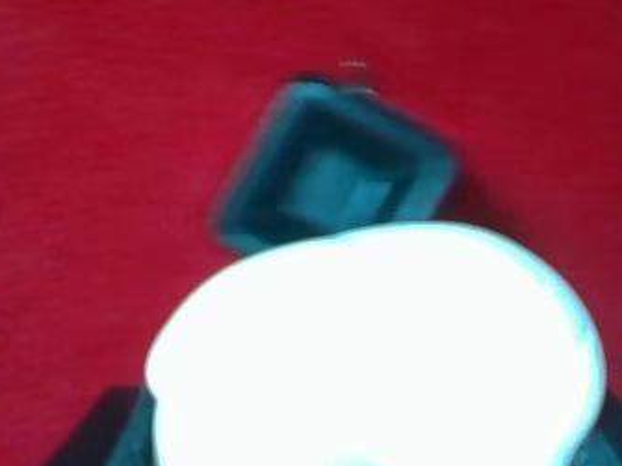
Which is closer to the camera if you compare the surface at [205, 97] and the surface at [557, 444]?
The surface at [557, 444]
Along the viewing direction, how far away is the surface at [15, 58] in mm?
About 308 mm
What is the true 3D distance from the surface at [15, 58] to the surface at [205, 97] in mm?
About 54 mm
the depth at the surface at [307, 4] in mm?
About 300 mm
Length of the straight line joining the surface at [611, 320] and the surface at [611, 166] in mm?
About 41 mm
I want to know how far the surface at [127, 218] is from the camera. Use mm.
About 308 mm
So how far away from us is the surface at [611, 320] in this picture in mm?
About 299 mm
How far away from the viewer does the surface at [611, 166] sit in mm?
About 297 mm
